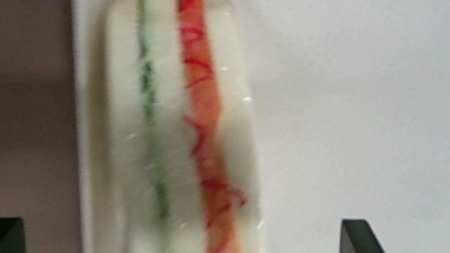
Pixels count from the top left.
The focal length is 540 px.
tool tip to the tray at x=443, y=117, in tool frame
(in millimetres)
=> It's 125 millimetres to the right, 2 millimetres up and 112 millimetres forward.
tool tip to the sandwich, in tool frame
(in millimetres)
=> It's 0 millimetres to the right, 6 millimetres up and 15 millimetres forward.
